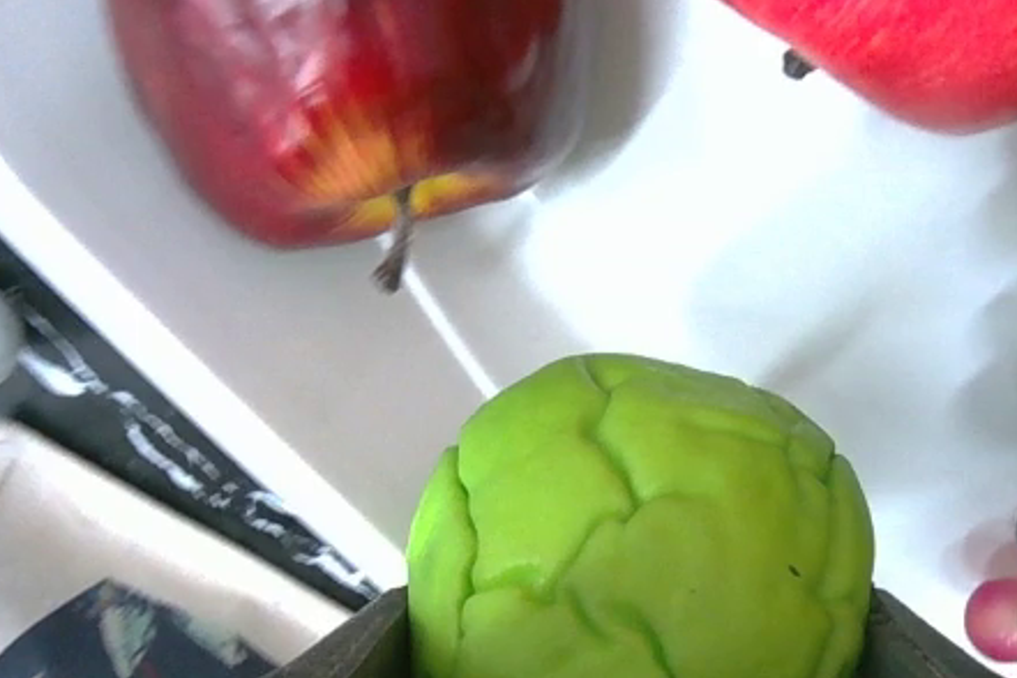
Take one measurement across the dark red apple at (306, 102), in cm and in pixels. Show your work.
True size ≈ 6.6 cm
Edges: (139, 102), (582, 102)
Size in the image = 582 - 139 = 443 px
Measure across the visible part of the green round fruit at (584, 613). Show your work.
True size ≈ 5.7 cm
Edges: (409, 579), (855, 666)
Size in the image = √((855 - 409)² + (666 - 579)²) = 454 px
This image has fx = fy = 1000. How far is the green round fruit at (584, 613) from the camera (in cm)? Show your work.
Distance from the camera = focal length · true size / size in the image = 1000 · 5.7 / 454 = 12.6 cm
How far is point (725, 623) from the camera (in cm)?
11.6
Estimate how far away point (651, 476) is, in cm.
12.1
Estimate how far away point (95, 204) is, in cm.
15.6
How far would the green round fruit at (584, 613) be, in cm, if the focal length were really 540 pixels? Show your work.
Distance from the camera = focal length · true size / size in the image = 540 · 5.7 / 454 = 6.8 cm
